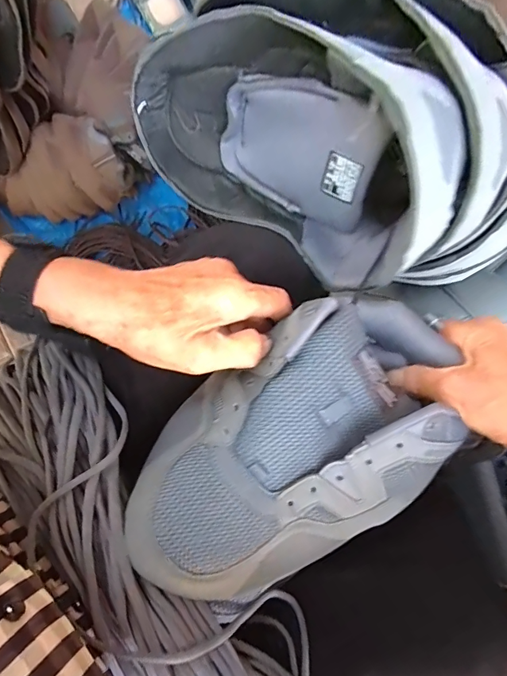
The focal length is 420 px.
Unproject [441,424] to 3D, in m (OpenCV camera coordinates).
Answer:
(0.104, 0.050, 0.244)

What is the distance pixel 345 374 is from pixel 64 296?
0.170 m

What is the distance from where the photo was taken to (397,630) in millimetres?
267

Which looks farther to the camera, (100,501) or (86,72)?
(86,72)

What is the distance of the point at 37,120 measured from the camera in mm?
673

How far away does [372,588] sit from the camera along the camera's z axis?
0.284 m

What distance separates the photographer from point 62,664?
16.7 cm

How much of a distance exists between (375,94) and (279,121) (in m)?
0.101

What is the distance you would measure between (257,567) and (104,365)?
18.2 centimetres

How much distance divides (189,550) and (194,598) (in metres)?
0.038

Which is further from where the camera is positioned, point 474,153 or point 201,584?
point 474,153

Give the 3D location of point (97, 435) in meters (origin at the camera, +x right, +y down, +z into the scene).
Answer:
(-0.108, 0.068, 0.274)

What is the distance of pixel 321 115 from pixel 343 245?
0.094 m

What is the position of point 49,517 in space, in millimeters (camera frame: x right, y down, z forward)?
(-133, 117, 251)

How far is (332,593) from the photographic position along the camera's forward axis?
11.25 inches

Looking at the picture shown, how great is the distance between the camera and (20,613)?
0.171m

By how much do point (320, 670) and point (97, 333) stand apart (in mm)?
256

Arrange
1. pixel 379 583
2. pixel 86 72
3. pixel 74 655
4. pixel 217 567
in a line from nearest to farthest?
pixel 74 655
pixel 217 567
pixel 379 583
pixel 86 72

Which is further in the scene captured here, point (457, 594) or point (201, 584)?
point (457, 594)

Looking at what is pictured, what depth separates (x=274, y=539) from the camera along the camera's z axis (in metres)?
0.247

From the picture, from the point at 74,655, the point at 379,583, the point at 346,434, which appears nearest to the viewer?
the point at 74,655

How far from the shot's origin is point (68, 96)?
73.2 cm

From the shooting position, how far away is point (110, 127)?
0.709 metres
